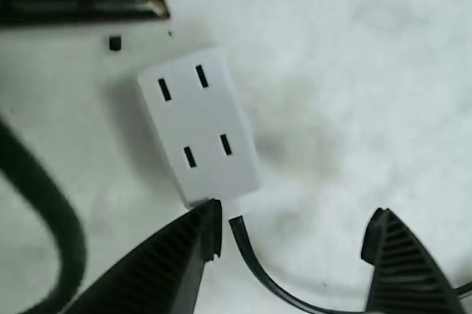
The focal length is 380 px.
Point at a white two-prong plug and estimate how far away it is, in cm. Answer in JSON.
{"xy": [201, 131], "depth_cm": 11.6}
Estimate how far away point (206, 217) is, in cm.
11.6
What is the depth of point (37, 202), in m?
0.140
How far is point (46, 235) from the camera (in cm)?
14.2
